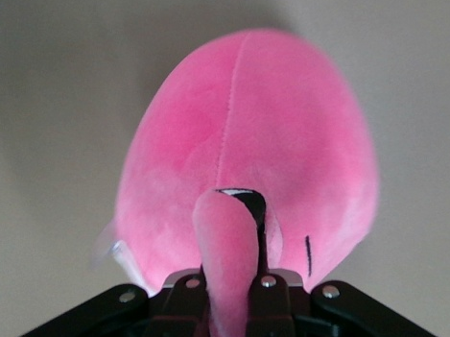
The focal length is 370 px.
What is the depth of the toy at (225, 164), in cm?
20.5
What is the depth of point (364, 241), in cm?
32.7
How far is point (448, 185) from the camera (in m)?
0.319
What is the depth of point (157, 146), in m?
0.187
